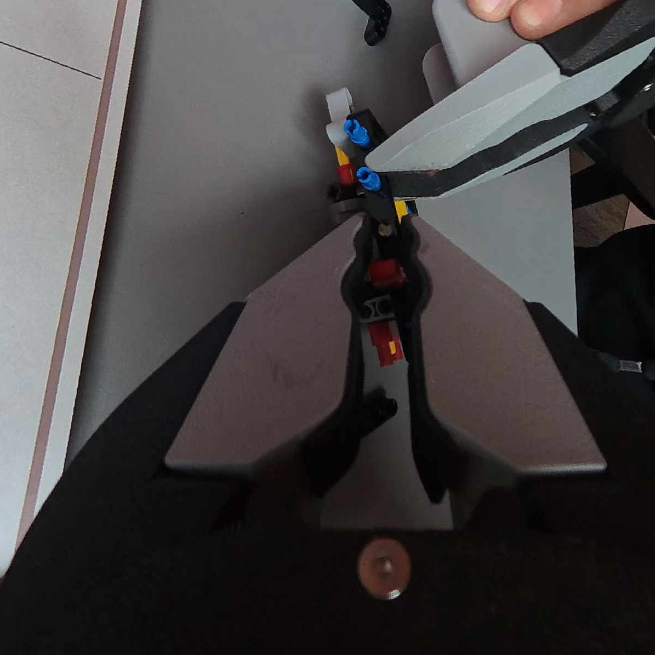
Query: Estimate how far from the lens pixel <211, 151> is. Report lengths in cm. Digits only.
Result: 15.3
Query: What distance separates pixel <556, 346> from the camera in cm? Digits only.
Result: 8.1
Query: Pixel <397, 97> is how far from the camera in cm? Digits only.
Result: 20.5
Query: Depth to pixel <36, 321>, please. Report lengths in cm. Digits only.
Result: 12.4
Query: Is distance camera to pixel <46, 401> smaller than 7 cm? Reply YES or NO.
Result: NO
Query: What depth would a depth sensor at the camera report for pixel <198, 375> in cm? Digits only.
Result: 8.4
